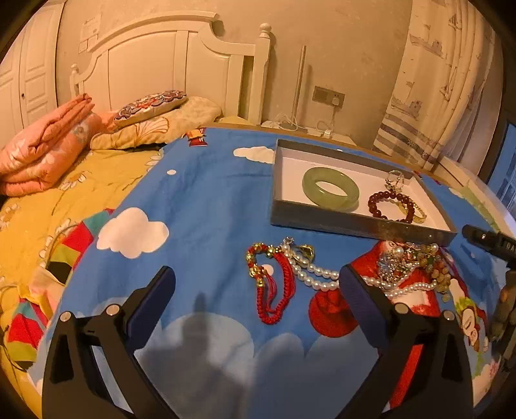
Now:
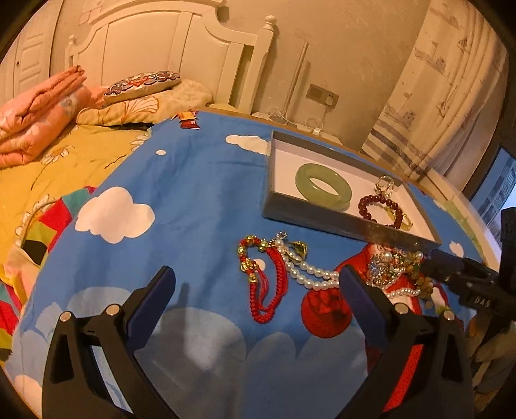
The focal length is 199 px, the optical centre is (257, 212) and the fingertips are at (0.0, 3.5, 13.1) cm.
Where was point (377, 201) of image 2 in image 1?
[387, 197]
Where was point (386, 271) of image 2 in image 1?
[399, 267]
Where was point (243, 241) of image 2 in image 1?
[250, 249]
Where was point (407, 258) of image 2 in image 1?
[421, 251]
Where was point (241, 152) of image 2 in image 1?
[249, 164]
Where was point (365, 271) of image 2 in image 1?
[375, 269]
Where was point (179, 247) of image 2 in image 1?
[192, 258]
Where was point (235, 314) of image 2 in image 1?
[245, 317]
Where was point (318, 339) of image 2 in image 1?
[326, 338]
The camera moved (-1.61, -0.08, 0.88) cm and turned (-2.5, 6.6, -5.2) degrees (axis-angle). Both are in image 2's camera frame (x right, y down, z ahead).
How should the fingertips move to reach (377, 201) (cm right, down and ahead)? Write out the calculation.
Same point in image 1: (387, 197)
Lens distortion: too large to triangulate
Estimated depth: about 27.3 cm
Right of the camera: about 18.9 cm
Down from the camera: about -1.6 cm
Offset = (right, down, depth) - fingertips = (18.9, -1.6, 27.3) - (0.0, 3.5, 13.1) = (18.9, -5.1, 14.2) cm
Between the fingers? no
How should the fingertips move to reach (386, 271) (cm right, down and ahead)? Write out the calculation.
Same point in image 1: (399, 267)
Lens distortion: large, but it mostly cancels out here
With the camera's turn undone = (399, 267) rotated by (2.5, -6.6, 5.2) degrees = (361, 265)
Parallax in x = 361 - 386 = -25 px
Pixels from centre = 361 - 257 = 104 px
Depth = (focal length * move right - pixels from centre * move ahead) / parallax = (199 * (-1.61) - 104 * 0.88) / (-25) = (-320.39 - 91.52) / (-25) = -411.91 / (-25) = 16.5 cm
Right of the camera: about 13.2 cm
Down from the camera: about 6.0 cm
Offset = (right, down, depth) - fingertips = (13.2, 6.0, 16.5) - (0.0, 3.5, 13.1) = (13.2, 2.5, 3.4) cm
Between the fingers? no
